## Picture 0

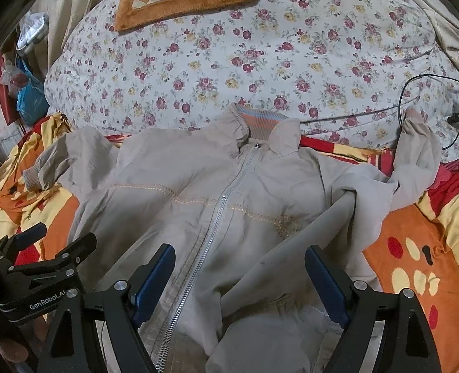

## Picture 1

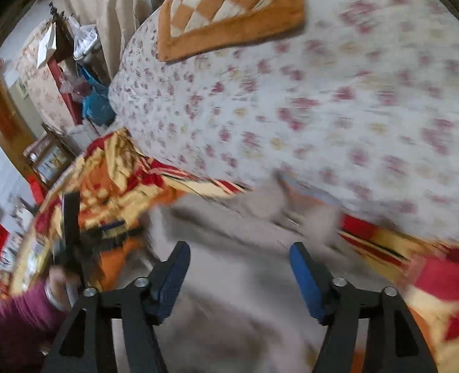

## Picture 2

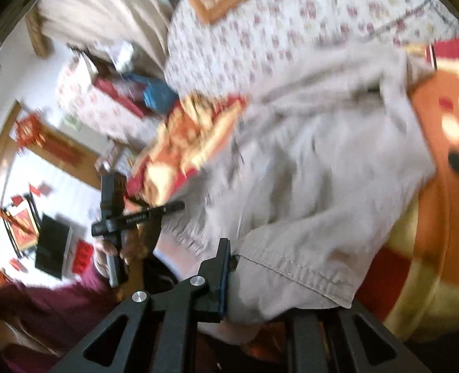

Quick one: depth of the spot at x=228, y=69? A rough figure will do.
That's 65 centimeters.

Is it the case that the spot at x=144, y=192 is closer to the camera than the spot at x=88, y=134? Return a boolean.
True

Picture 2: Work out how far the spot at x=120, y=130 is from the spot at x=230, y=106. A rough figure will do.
Estimated: 138 centimeters.

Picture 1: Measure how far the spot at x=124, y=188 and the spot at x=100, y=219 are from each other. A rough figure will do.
Straight line: 13 centimeters.

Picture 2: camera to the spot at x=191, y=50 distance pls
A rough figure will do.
70 centimeters.

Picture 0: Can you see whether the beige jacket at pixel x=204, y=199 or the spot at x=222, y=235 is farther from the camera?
the beige jacket at pixel x=204, y=199

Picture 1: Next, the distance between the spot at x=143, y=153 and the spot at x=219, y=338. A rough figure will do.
About 60 centimeters apart.

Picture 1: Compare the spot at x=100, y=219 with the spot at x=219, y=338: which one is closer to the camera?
The nearer one is the spot at x=219, y=338.

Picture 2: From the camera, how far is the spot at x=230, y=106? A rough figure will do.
Maybe 67 centimeters.

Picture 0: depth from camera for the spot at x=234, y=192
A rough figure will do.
It's 24 centimeters away.

